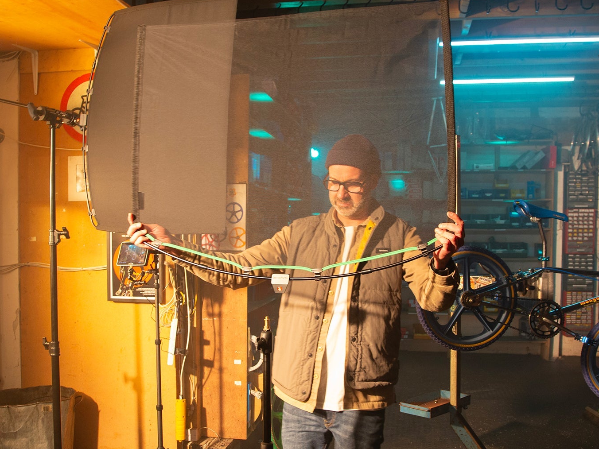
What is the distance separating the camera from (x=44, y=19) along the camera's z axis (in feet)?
8.17

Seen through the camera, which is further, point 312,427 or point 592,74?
point 592,74

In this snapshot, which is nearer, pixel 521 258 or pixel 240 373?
pixel 240 373

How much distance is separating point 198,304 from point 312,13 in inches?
78.2

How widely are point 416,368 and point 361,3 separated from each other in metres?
3.92

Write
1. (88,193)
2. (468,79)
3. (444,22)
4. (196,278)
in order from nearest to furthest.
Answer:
(444,22) → (88,193) → (196,278) → (468,79)

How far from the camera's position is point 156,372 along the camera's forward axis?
2795 mm

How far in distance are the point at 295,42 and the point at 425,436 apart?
323 centimetres

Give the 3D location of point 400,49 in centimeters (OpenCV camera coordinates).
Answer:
(27, -46, 130)

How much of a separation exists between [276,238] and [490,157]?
19.9ft

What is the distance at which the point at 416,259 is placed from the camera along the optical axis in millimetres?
1470

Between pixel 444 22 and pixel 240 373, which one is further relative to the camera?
pixel 240 373

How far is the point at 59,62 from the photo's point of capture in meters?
2.94

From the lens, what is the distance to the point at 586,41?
4381 millimetres

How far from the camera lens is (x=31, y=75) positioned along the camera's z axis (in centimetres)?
299

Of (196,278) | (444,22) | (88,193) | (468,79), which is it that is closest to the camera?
(444,22)

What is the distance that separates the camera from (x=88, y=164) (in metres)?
1.59

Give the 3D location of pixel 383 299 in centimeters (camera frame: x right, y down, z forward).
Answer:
(29, 26, 164)

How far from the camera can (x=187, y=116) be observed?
145 centimetres

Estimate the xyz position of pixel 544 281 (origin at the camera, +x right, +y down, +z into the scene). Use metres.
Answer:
(1.89, 0.44, 3.70)

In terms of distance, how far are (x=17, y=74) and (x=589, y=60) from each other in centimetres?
534

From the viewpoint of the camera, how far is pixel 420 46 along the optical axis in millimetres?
1296

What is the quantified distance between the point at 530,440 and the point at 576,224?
3423 mm
